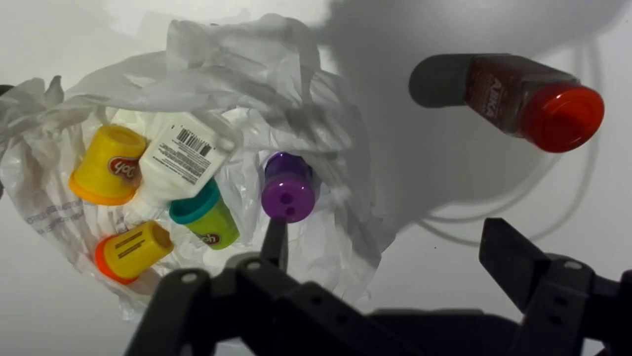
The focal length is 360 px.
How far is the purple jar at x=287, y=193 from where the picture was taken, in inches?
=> It's roughly 11.8 in from the lens.
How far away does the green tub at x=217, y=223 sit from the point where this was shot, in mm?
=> Roughly 334 mm from the viewpoint.
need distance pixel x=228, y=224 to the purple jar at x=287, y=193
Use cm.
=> Best guess: 8.3 cm.
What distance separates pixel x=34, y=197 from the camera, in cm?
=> Roughly 30.5 cm from the viewpoint.
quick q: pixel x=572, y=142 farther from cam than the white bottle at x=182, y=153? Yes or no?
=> No.
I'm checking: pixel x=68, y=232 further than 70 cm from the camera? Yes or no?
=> No.
